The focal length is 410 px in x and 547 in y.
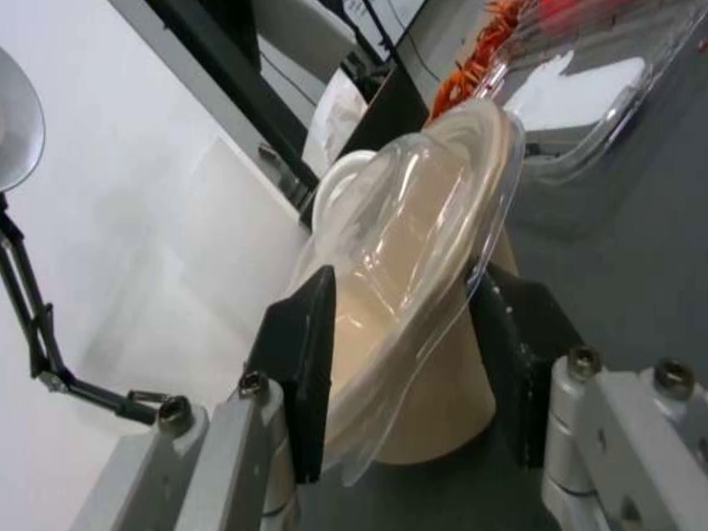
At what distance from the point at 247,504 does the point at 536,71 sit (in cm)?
29.2

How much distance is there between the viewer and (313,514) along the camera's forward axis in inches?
10.13

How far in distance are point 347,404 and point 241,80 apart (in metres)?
0.772

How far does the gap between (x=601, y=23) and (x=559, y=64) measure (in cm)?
2.8

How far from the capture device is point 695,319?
118 millimetres

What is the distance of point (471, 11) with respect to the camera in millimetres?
2686

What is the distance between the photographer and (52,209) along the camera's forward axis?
2.066 feet

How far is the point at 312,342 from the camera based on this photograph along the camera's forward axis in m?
0.092

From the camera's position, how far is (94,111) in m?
0.622

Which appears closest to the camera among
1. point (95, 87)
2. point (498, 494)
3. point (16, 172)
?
point (498, 494)

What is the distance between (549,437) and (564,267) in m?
0.115

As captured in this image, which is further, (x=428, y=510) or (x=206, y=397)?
(x=206, y=397)

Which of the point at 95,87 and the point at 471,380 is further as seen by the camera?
the point at 95,87

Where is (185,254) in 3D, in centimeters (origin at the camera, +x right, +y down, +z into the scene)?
(-26.3, -1.3, 64.0)

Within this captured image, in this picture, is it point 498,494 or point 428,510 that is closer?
point 498,494

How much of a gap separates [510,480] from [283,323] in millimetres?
99

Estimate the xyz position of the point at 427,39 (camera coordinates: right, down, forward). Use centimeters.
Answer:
(48.5, -112.4, 265.4)

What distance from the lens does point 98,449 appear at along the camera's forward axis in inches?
26.58

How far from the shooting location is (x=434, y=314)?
0.106 m

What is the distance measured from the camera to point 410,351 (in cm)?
10.8

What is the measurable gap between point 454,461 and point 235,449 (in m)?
0.130

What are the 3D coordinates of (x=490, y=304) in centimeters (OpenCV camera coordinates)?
(3.4, 0.7, 9.9)

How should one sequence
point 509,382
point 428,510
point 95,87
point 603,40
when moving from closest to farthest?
point 509,382, point 428,510, point 603,40, point 95,87
